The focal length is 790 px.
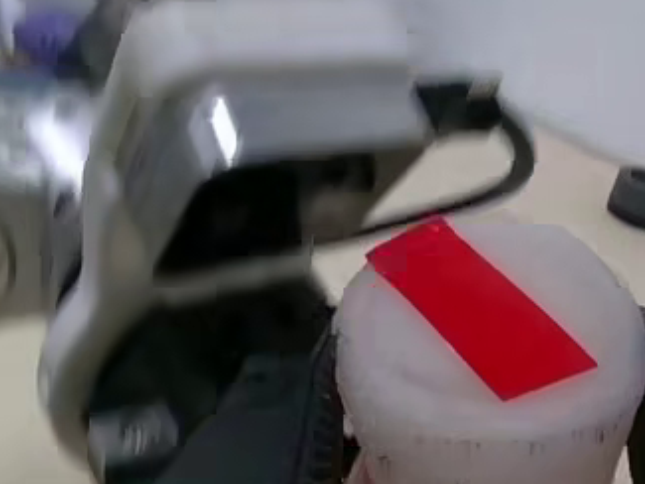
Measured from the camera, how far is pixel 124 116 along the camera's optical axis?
0.393 ft

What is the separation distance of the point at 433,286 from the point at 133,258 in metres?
0.063

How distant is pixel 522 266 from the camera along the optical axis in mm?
90

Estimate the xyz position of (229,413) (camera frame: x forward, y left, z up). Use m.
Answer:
(0.075, 0.009, -0.016)

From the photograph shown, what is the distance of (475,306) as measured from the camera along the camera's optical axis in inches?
3.36

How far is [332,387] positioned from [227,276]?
0.221 ft

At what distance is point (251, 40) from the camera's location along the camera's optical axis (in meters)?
0.114

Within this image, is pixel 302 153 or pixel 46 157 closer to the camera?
pixel 302 153

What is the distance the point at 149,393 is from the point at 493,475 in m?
0.087

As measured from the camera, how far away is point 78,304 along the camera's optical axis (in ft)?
0.504

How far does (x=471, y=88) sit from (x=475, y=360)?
0.076 metres

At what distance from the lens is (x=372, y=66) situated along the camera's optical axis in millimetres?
121

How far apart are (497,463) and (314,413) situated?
1.9cm

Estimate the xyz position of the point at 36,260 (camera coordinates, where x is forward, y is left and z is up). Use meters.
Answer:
(0.198, 0.069, -0.005)

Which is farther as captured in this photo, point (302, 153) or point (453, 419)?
point (302, 153)

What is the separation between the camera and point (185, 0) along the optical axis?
116 mm

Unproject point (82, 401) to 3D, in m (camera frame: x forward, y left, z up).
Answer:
(0.161, 0.048, -0.032)

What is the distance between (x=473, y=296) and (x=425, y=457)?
1.9 centimetres

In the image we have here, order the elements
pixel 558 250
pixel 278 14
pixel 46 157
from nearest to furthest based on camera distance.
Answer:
pixel 558 250 → pixel 278 14 → pixel 46 157

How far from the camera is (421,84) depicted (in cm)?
13.3

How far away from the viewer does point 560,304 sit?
85 millimetres

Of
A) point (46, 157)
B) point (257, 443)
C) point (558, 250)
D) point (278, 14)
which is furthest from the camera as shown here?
point (46, 157)
